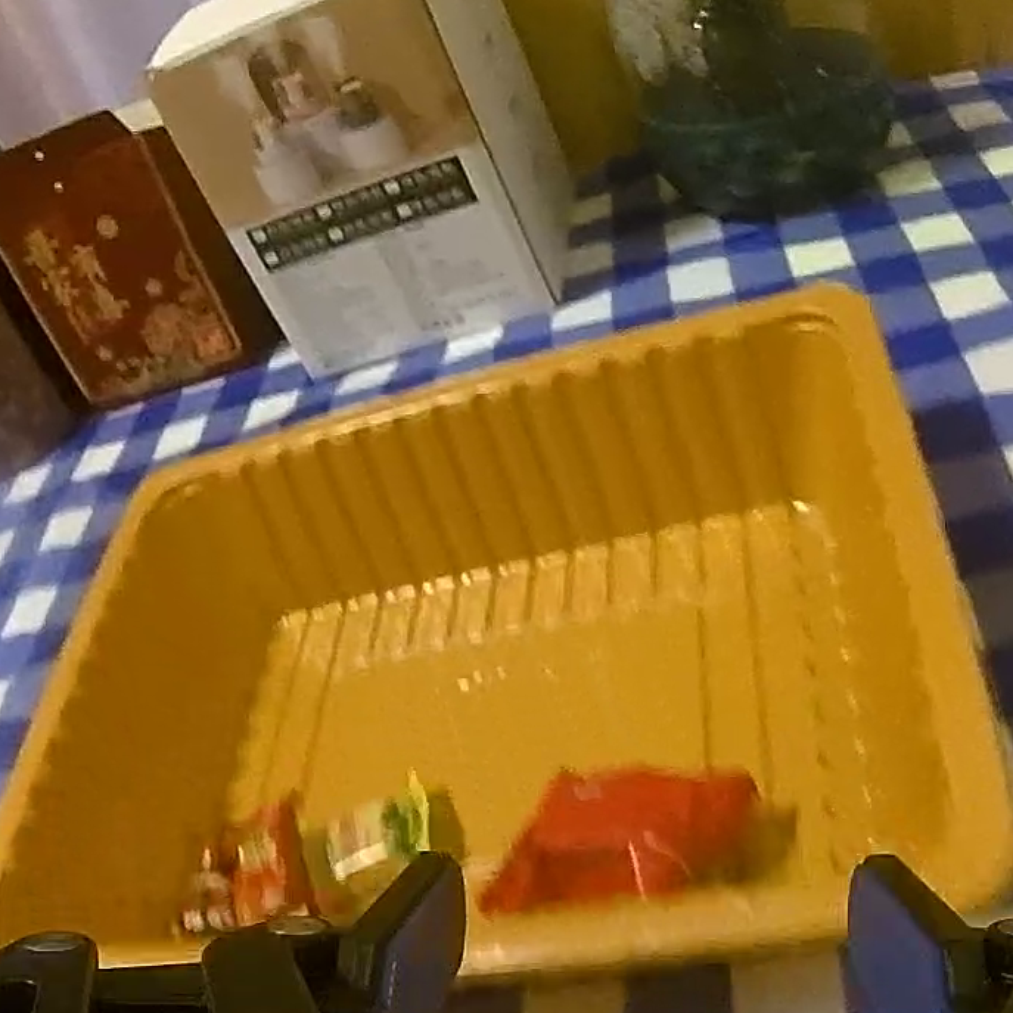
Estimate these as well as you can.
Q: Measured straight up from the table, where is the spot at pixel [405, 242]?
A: 52 mm
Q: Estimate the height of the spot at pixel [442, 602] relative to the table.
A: 0 mm
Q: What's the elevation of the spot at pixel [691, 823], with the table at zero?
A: 28 mm
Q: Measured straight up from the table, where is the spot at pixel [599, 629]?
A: 0 mm
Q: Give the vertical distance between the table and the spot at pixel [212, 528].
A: 38 mm
